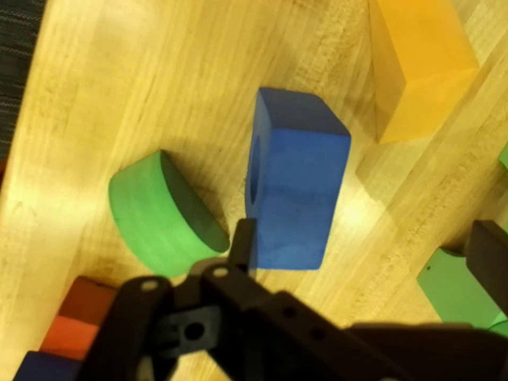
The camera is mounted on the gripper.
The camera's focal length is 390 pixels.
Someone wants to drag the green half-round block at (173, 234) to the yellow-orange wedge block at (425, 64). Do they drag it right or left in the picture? right
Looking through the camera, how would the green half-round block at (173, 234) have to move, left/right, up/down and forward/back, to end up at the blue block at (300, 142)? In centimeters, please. right 7.1, then up 4.6, then back 5.4
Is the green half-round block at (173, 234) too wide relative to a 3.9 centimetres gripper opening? yes
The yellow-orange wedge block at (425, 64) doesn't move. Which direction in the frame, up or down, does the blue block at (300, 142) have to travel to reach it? up
